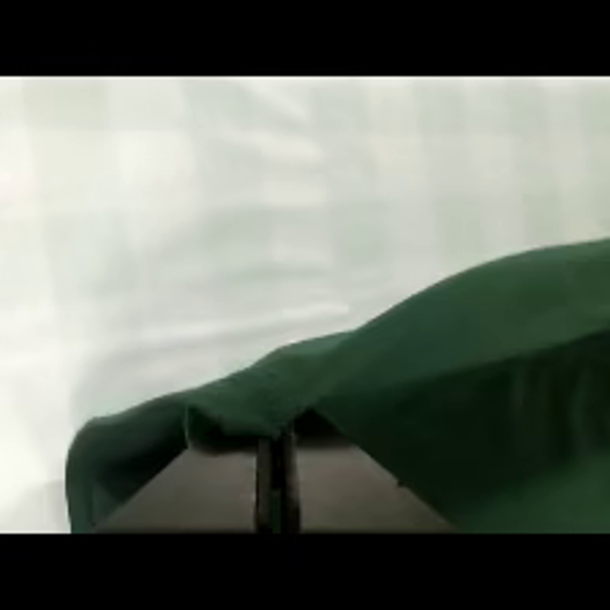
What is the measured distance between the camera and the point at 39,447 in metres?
0.290

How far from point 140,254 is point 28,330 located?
63 millimetres

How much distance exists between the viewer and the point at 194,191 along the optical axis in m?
0.336

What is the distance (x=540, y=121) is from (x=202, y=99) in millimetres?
254

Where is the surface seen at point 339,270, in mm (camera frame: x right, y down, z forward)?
(31, -25, 373)

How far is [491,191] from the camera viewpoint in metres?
0.434

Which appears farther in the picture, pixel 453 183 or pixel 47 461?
pixel 453 183

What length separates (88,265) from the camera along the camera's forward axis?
0.308m

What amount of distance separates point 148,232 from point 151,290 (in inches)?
1.12

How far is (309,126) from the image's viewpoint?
372 mm

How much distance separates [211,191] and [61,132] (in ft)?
0.255

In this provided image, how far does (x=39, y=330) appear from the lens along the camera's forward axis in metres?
0.295

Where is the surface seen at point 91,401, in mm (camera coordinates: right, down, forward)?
(-89, 40, 303)

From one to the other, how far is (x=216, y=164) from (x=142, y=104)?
0.047 meters

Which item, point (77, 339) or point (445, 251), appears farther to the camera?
point (445, 251)

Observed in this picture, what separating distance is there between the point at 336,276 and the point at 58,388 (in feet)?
0.529

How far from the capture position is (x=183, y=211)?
332 millimetres

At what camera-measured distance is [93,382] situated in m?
0.304

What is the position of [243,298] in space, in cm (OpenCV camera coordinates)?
(-2.1, -0.9, 34.3)

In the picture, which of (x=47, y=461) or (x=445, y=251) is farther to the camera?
(x=445, y=251)

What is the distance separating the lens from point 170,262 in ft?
1.071
